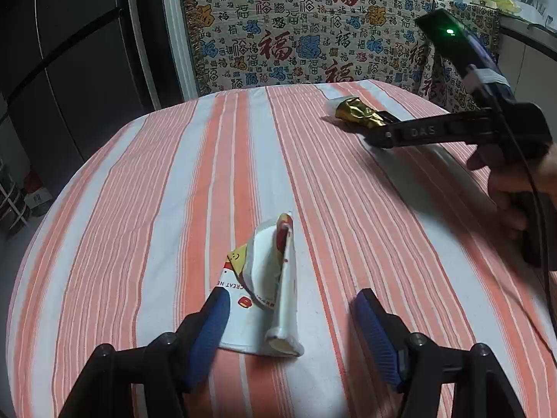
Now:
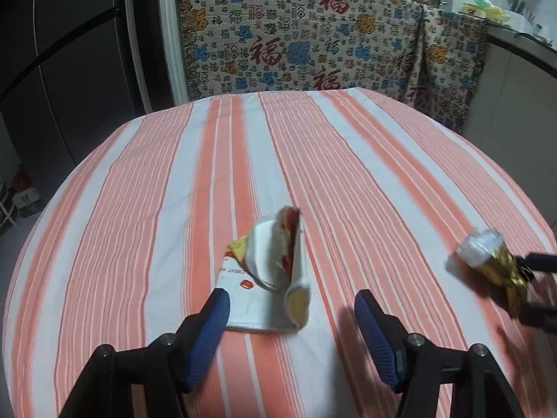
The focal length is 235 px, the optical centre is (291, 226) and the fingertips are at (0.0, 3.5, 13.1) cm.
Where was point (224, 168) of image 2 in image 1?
[225, 168]
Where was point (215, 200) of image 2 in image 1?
[213, 204]
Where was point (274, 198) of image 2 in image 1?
[276, 200]
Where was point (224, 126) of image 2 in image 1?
[228, 123]
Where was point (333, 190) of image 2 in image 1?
[342, 188]
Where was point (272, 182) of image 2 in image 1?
[275, 182]
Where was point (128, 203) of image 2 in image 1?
[126, 208]
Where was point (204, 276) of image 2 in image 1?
[199, 286]
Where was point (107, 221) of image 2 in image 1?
[104, 227]
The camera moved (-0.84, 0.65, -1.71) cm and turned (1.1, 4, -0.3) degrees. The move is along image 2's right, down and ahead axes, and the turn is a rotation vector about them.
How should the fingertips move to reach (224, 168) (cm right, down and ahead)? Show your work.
Same point in image 1: (225, 168)
Lens distortion: small
Corrected for the turn = (225, 168) rotated by (-1.1, -4, 0.3) degrees = (208, 171)
Shift in x = 208 - 224 = -16 px
Pixels from centre = 208 - 291 = -83 px
Depth = (focal length * move right - pixels from centre * move ahead) / shift = (235 * (-0.84) - (-83) * (-1.71)) / (-16) = (-197.4 - 141.93) / (-16) = -339.33 / (-16) = 21.2 cm
Right of the camera ~ -6.3 cm
Down from the camera ~ -5.4 cm
Offset = (right, down, depth) - fingertips = (-6.3, -5.4, 21.2) - (0.0, 3.5, 13.1) = (-6.3, -8.9, 8.1) cm
Between the fingers? no
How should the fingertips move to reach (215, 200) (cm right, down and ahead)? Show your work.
Same point in image 1: (213, 204)
Lens distortion: small
Corrected for the turn = (213, 204) rotated by (-1.1, -4, 0.3) degrees = (195, 208)
Shift in x = 195 - 215 = -20 px
Pixels from centre = 195 - 291 = -96 px
Depth = (focal length * move right - pixels from centre * move ahead) / shift = (235 * (-0.84) - (-96) * (-1.71)) / (-20) = (-197.4 - 164.16) / (-20) = -361.56 / (-20) = 18.1 cm
Right of the camera ~ -6.1 cm
Down from the camera ~ -2.0 cm
Offset = (right, down, depth) - fingertips = (-6.1, -2.0, 18.1) - (0.0, 3.5, 13.1) = (-6.1, -5.5, 5.0) cm
Between the fingers? no
